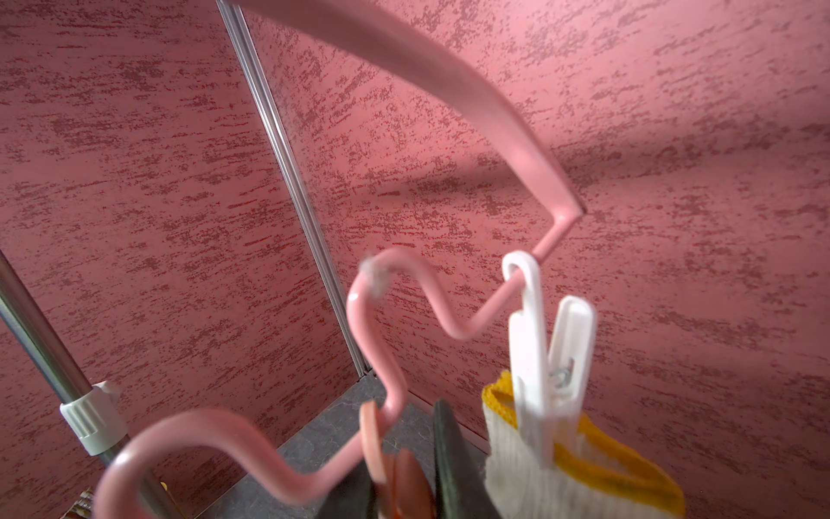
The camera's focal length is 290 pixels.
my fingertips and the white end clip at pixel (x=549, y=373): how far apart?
Around 1.8 in, I'd say.

